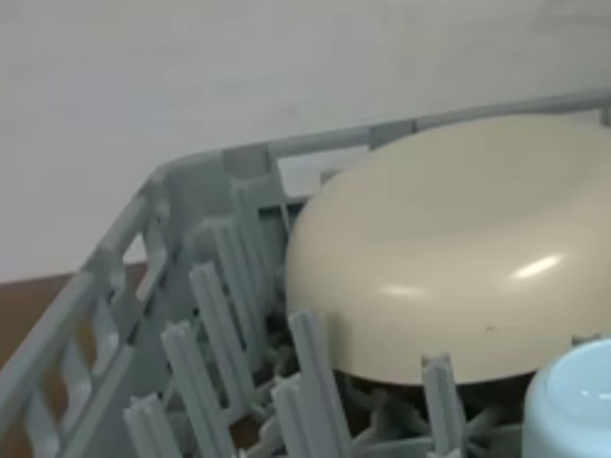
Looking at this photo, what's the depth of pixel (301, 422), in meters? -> 0.287
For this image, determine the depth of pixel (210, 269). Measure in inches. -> 15.3
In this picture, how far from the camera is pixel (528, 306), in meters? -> 0.307
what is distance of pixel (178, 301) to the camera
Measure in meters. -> 0.481
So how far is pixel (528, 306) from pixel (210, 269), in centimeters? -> 15.5
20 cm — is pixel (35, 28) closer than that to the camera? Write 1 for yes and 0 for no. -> 0
